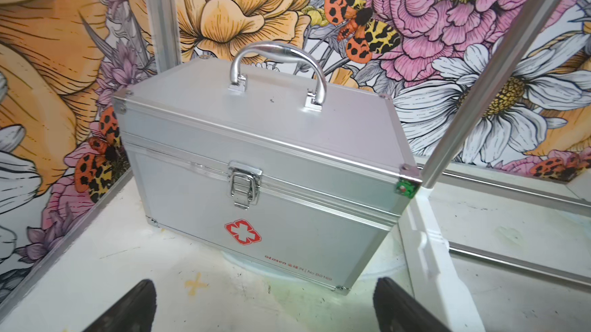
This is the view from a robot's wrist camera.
the metal case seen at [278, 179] distance (gripper tips) ... 3.6 in
